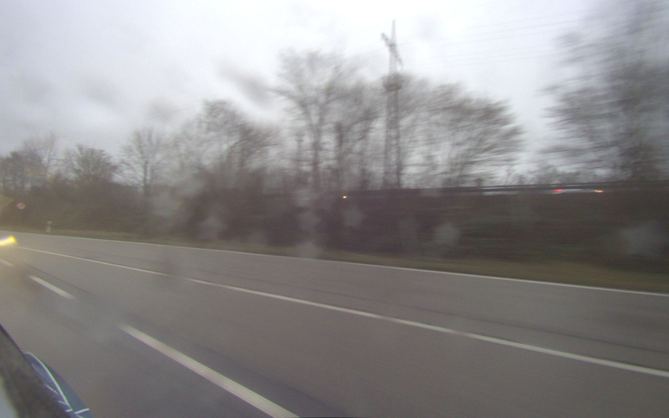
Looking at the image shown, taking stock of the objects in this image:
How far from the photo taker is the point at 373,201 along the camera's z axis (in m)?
17.9

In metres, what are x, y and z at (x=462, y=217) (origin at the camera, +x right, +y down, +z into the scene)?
(6.00, 0.41, 15.70)

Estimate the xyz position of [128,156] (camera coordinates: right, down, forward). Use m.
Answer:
(-27.66, -6.89, 47.73)

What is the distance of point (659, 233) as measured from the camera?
33.9ft

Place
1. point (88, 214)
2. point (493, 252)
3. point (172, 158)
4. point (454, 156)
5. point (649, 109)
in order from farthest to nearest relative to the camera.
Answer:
point (172, 158) → point (88, 214) → point (454, 156) → point (649, 109) → point (493, 252)

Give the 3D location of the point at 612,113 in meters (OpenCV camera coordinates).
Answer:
(14.05, -4.55, 17.23)

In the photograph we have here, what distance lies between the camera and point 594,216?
36.5ft

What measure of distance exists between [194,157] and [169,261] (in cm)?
2989

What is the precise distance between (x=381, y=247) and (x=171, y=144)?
35042mm

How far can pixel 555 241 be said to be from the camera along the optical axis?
467 inches

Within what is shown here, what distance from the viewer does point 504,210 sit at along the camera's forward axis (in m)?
15.3

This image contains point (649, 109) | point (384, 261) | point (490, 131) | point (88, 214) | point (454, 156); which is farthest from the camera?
point (88, 214)

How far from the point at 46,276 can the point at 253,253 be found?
228 inches

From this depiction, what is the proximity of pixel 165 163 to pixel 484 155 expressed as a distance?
36.5 m

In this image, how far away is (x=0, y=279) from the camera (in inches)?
313

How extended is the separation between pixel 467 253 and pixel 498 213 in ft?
6.07

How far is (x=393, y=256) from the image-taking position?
11736 millimetres

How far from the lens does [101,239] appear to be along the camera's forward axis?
2079 cm

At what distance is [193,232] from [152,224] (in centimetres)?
602

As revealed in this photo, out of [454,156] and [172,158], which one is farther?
[172,158]

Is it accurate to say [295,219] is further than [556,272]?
Yes

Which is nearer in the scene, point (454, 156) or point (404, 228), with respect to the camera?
point (404, 228)

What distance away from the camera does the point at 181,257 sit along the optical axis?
1149cm
